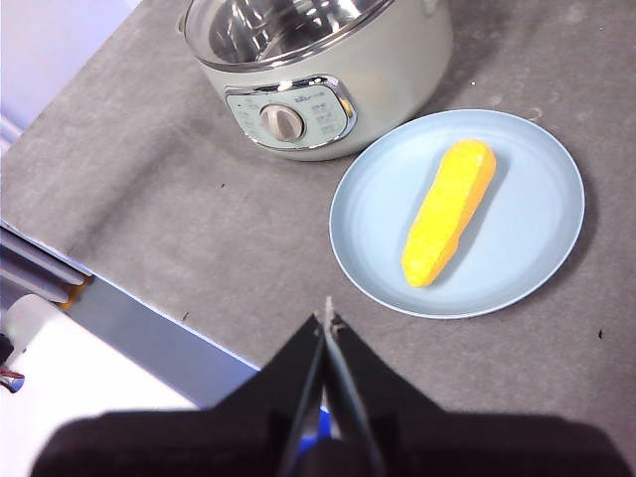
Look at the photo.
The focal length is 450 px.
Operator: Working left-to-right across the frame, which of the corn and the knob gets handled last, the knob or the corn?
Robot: the corn
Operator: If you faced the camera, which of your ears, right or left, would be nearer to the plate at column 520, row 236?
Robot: left
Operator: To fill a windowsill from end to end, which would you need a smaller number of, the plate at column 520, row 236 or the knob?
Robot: the plate
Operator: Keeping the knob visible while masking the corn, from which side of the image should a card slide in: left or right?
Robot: right
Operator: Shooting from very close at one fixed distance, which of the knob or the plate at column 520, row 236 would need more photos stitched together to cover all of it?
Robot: the plate
